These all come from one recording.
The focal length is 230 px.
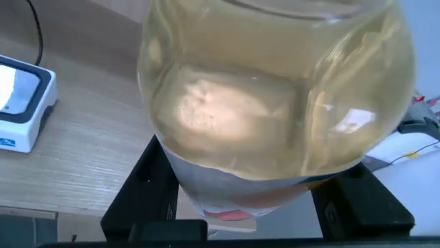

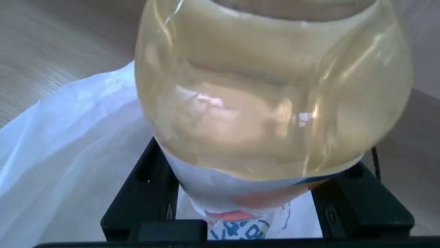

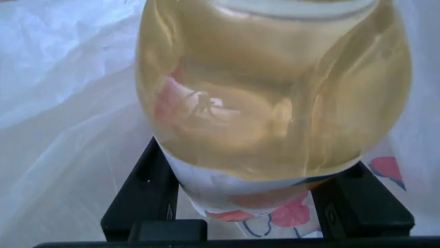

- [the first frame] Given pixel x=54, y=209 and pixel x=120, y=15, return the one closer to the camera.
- Pixel x=54, y=209 is in front.
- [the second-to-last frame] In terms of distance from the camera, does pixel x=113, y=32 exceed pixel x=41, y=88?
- Yep
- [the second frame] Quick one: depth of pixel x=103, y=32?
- Its depth is about 12.2 in.
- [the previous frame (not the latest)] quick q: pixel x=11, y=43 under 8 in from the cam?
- Nope
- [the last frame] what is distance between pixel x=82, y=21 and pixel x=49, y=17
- Close to 1.1 in.
